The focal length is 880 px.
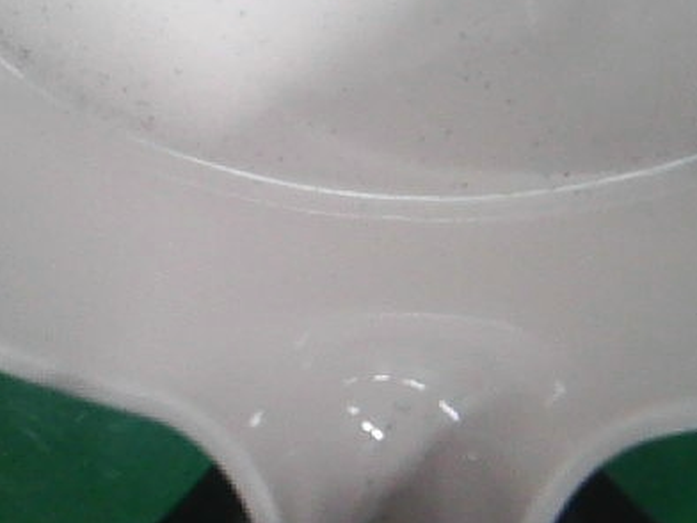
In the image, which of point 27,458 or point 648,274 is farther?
point 27,458

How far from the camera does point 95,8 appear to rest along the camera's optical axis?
5.59 inches

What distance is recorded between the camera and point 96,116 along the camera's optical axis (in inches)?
5.76

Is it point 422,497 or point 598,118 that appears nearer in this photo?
point 422,497

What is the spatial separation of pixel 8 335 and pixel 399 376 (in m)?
0.046

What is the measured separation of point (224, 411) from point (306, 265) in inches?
1.26

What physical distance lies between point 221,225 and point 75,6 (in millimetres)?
43

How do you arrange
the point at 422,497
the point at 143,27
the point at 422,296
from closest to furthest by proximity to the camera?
1. the point at 422,497
2. the point at 422,296
3. the point at 143,27

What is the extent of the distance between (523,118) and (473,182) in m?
0.013

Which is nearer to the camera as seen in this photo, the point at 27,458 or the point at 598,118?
the point at 598,118

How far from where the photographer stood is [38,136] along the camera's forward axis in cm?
13.8

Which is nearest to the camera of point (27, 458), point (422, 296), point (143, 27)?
point (422, 296)

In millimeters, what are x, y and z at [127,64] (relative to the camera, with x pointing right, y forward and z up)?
(-36, 144, 32)

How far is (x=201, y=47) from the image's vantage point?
14.2 centimetres

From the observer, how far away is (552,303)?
117mm

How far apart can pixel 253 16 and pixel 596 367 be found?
0.076 metres

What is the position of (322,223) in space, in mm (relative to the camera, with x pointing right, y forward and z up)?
(-4, 139, 6)

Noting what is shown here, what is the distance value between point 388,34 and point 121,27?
0.140 feet

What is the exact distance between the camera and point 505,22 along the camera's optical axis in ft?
0.444

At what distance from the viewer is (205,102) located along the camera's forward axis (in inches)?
5.68

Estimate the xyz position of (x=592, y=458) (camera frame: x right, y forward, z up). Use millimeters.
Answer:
(25, 89, -20)

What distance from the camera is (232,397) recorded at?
106 millimetres

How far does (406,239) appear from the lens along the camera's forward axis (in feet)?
0.443
